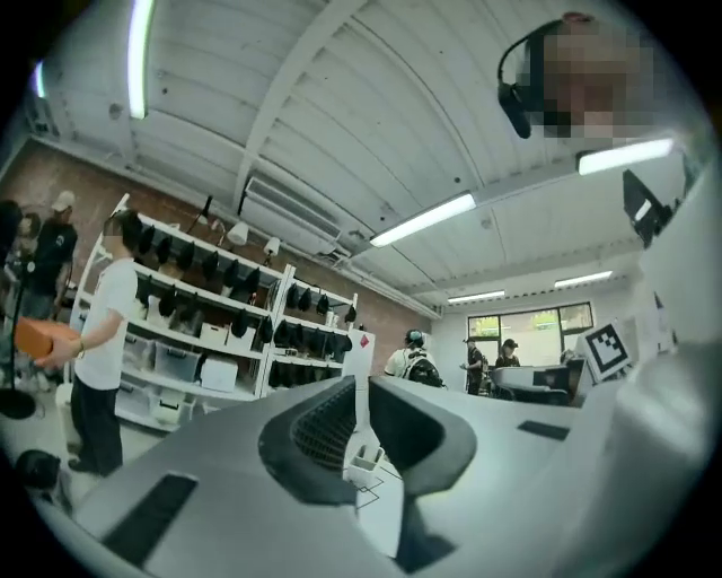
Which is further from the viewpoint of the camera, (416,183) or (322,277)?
(322,277)

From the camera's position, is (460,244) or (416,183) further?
(460,244)

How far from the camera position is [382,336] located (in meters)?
3.663

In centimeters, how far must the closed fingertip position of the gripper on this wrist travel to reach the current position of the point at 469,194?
168.0

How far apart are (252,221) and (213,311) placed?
4.211ft

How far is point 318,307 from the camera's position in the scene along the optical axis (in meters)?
1.976

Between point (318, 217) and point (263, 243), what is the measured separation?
97.6 cm

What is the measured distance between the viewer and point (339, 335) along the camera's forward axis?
83.85 inches

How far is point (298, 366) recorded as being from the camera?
176.9cm

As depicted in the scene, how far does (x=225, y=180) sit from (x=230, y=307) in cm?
172.9

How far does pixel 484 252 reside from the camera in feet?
7.781

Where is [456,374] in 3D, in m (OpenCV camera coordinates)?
(2.705, 2.356, 4.129)

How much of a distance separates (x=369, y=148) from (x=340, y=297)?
1.738 meters

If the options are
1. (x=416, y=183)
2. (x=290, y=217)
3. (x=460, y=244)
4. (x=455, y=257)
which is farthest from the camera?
(x=455, y=257)

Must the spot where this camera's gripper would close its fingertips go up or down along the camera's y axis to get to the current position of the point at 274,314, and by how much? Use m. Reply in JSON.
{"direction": "down", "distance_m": 0.196}

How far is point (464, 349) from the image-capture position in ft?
13.745

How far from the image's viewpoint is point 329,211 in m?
2.196

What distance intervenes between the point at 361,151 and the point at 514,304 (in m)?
4.868

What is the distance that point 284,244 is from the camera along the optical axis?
7.896ft

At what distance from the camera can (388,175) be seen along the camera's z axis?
1.576m

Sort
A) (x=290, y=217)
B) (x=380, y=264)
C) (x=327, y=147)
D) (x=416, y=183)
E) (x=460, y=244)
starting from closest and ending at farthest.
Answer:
(x=327, y=147), (x=416, y=183), (x=290, y=217), (x=460, y=244), (x=380, y=264)

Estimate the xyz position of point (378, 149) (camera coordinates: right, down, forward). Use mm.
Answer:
(175, -1312, 1322)

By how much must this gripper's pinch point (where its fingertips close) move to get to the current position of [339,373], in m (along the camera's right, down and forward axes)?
(-0.280, 1.041, 2.004)

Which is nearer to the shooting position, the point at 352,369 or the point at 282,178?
the point at 282,178

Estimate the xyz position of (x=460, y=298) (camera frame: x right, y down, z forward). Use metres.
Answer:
(2.150, 0.178, 3.319)

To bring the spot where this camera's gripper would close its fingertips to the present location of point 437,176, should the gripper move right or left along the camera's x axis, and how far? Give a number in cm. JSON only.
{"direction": "right", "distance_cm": 78.1}

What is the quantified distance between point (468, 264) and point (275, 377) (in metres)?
3.369
